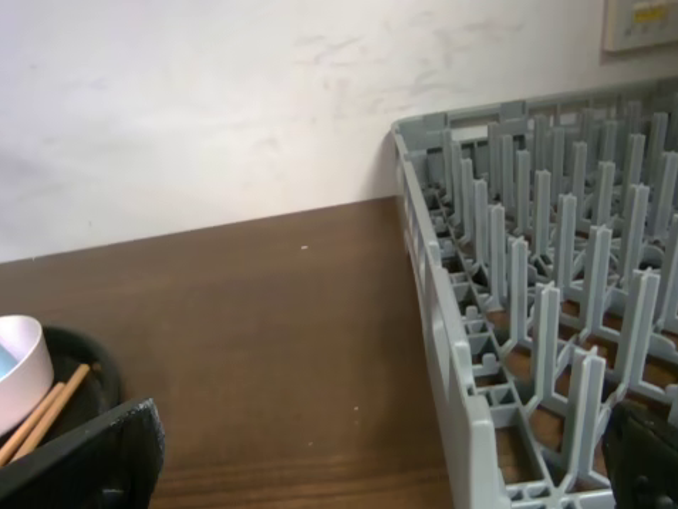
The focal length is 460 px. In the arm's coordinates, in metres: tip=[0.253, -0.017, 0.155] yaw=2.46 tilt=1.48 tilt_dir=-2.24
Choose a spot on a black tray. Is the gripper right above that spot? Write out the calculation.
Black tray: at (76, 350)
Where the gripper would land: below the image
Gap right in the image ≈ -0.294 m
Gap up in the image ≈ 0.240 m
Image right, in the arm's axes = (cos(yaw), sin(yaw)) = (cos(2.46), sin(2.46)) = (-0.777, 0.630)
Image up, in the arm's axes = (-sin(yaw), cos(yaw)) = (-0.630, -0.777)
Move = gap right * image right + gap up * image up = -0.294 * (-0.777, 0.630) + 0.240 * (-0.630, -0.777) = (0.077, -0.372) m
Target = tip + move = (0.253, -0.017) + (0.077, -0.372) = (0.330, -0.389) m
Distance to move = sqrt(0.077^2 + (-0.372)^2) = 0.380 m
Lined up (within 0.02 m)? 0.380 >= 0.02, so no
